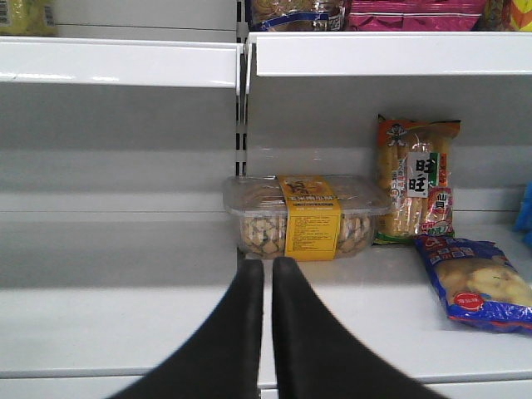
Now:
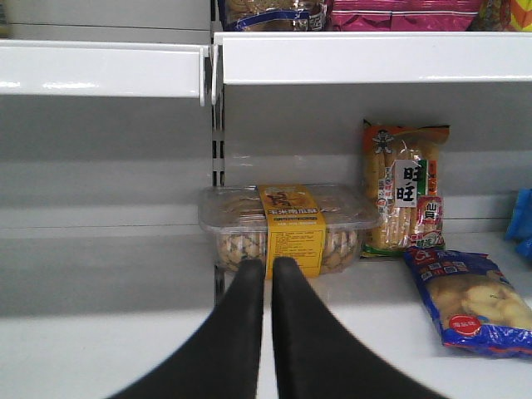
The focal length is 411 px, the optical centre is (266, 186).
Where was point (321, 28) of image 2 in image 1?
[339, 28]
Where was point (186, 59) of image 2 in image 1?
[225, 55]
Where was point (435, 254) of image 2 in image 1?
[444, 241]
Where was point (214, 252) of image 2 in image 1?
[237, 235]
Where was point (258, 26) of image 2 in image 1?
[281, 26]
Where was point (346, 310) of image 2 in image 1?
[358, 290]
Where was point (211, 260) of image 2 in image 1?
[234, 243]
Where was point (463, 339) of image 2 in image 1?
[467, 313]
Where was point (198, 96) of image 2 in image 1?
[234, 86]
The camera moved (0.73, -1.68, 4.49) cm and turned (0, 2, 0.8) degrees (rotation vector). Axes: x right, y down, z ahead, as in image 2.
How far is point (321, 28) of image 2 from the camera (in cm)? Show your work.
Same point in image 1: (339, 28)
Lens distortion: small
Corrected for the turn = (339, 28) rotated by (0, -2, -0.8) degrees = (322, 28)
Parallax in x = 322 - 321 = 1 px, too small to triangulate
Depth ≈ 39.0 cm
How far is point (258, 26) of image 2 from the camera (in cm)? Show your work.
Same point in image 1: (281, 26)
Lens distortion: small
Corrected for the turn = (281, 26) rotated by (0, -2, -0.8) degrees = (264, 26)
Parallax in x = 264 - 258 = 6 px, too small to triangulate
Depth ≈ 48.1 cm
